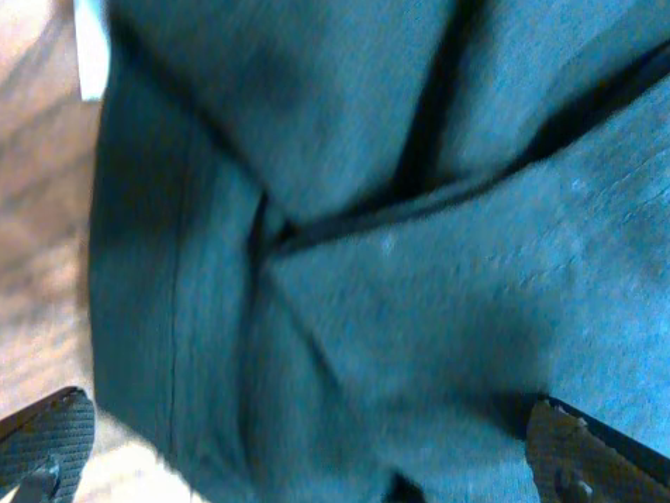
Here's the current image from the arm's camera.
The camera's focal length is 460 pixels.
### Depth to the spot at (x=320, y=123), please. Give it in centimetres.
9.9

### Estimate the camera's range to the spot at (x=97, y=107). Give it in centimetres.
9.8

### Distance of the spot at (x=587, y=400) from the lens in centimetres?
11.4

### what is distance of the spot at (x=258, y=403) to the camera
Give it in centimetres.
11.6

